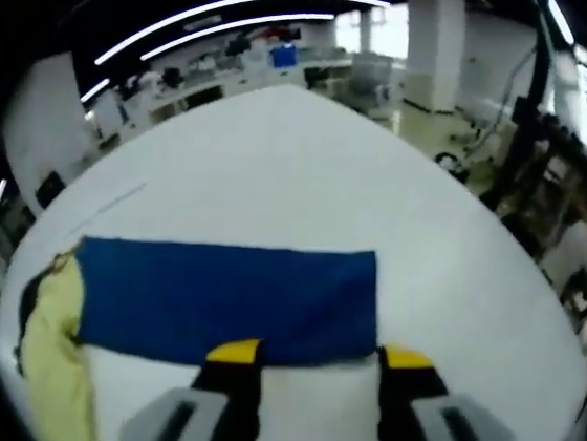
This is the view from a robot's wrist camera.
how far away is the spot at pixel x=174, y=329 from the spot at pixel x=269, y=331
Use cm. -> 8.1 cm
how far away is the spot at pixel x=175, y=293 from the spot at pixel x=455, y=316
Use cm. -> 22.8 cm
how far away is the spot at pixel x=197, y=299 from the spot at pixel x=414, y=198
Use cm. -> 23.4 cm
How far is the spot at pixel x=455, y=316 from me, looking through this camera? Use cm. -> 11.8 cm
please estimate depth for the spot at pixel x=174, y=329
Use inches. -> 5.6 in
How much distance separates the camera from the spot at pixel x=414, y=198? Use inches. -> 8.4 in
